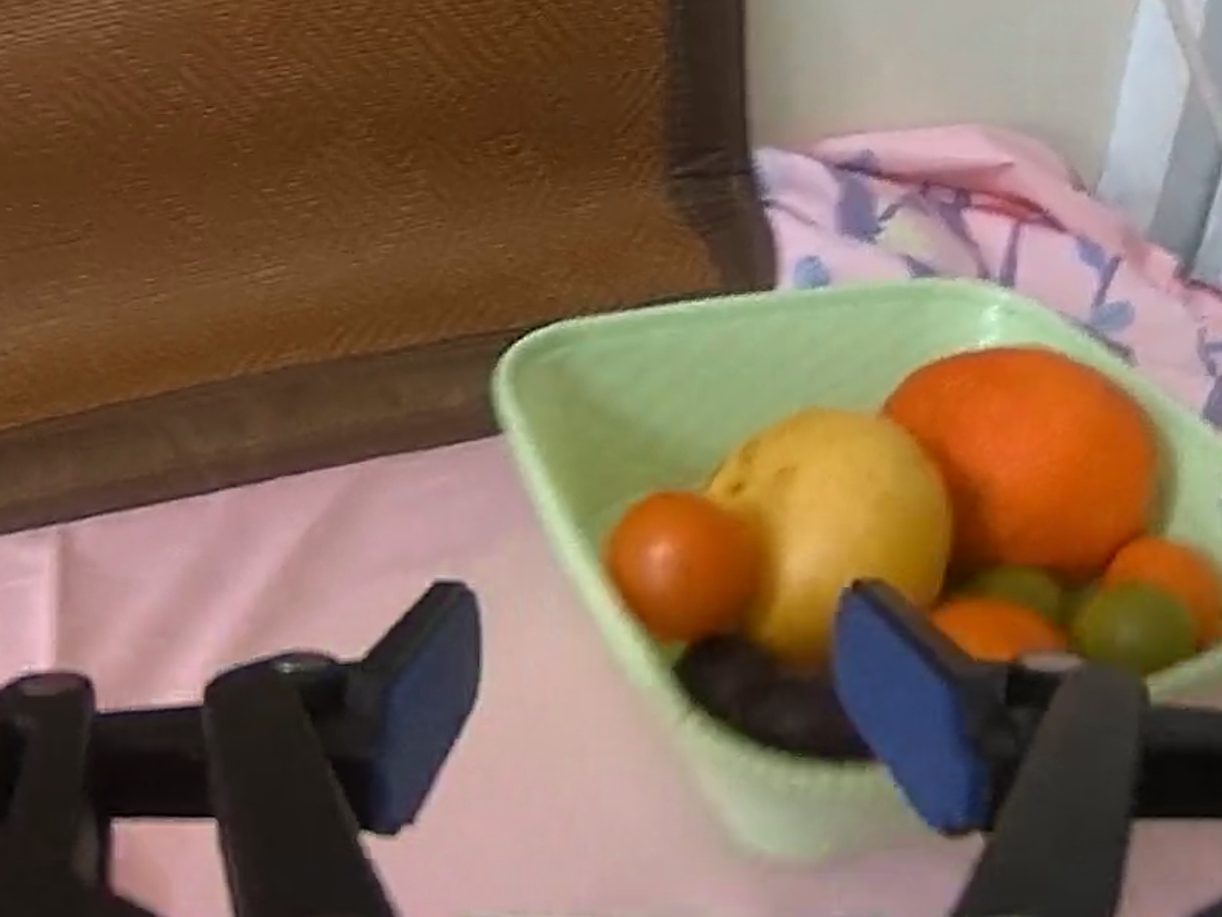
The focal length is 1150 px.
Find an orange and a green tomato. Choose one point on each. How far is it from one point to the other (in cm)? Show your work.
Orange: pixel (677, 557), depth ≈ 22.1 cm
Green tomato: pixel (1130, 626), depth ≈ 22.6 cm
Difference across the image ≈ 9.8 cm
Depth difference = 22.6 − 22.1 = 0.5 cm
Straight-line distance = √(difference across the image² + depth difference²) = √(9.8² + 0.5²) = 9.8 cm
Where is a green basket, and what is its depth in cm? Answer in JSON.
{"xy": [626, 403], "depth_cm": 32.4}
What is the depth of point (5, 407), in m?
0.331
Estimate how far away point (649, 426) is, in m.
0.328
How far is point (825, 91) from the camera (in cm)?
48.5
